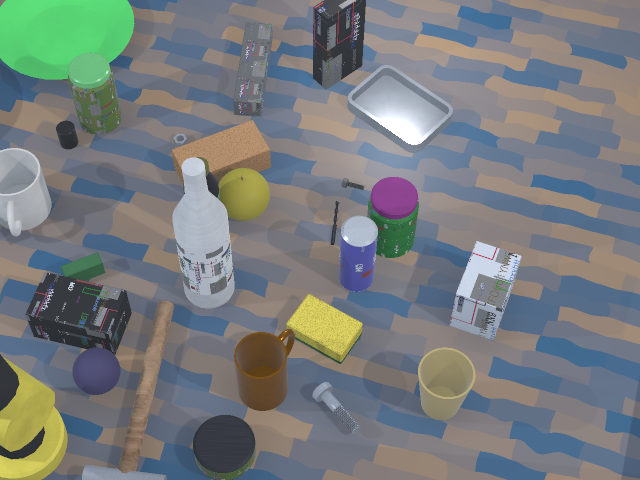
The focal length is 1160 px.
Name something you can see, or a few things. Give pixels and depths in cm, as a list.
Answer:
- tray [400, 108]: 193.8 cm

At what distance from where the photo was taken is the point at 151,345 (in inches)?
65.52

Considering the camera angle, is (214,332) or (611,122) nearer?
(214,332)

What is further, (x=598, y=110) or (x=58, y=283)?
(x=598, y=110)

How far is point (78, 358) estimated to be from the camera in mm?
1616

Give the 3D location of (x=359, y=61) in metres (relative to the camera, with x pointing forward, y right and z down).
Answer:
(1.976, 0.067, -0.304)

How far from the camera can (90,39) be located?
2015 mm

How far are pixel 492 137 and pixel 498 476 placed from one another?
1.939 ft

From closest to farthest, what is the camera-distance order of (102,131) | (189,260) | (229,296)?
(189,260) → (229,296) → (102,131)

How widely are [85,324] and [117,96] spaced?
428 millimetres

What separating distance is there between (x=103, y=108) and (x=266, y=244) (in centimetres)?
34.6

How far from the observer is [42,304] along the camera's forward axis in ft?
5.415

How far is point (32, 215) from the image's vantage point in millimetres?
1779

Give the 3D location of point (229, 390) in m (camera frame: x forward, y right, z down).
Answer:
(1.654, -0.129, 0.215)

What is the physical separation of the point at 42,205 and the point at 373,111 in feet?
1.842

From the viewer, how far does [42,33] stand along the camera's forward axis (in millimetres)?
2022

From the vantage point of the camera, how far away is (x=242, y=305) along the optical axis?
68.13 inches

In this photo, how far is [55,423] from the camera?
5.201 feet
